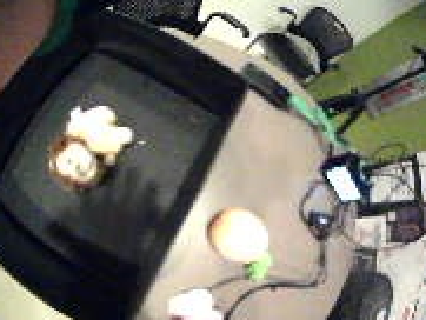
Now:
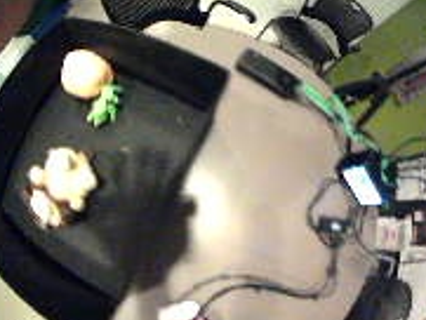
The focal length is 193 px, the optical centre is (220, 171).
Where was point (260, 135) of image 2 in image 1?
[258, 138]
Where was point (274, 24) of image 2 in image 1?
[261, 40]
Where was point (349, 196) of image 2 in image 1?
[332, 194]
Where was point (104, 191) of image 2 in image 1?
[117, 183]
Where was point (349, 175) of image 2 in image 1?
[332, 175]
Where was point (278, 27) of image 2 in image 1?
[265, 42]
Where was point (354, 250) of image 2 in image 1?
[339, 242]
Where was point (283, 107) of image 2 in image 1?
[276, 115]
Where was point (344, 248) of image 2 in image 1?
[331, 239]
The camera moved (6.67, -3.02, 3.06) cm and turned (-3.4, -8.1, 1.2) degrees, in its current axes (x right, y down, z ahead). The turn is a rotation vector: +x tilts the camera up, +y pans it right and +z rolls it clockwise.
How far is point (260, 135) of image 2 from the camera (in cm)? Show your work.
In image 1: (258, 138)
Lens distortion: small
With the camera's turn undone = (258, 138) rotated by (3.4, 8.1, -1.2) degrees = (287, 123)
Disparity in x = 287 - 260 = 27 px
Pixels from centre = 287 - 220 = 67 px
Depth = (focal length × move right - pixels from centre × move ahead) / disparity = (193 × 6.67 - 67 × 3.06) / 27 = (1287.31 - 205.02) / 27 = 1082.29 / 27 = 40.1 cm
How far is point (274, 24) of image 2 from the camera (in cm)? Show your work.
In image 1: (261, 40)
Lens distortion: too large to triangulate
Depth by eye ≈ 101.2 cm
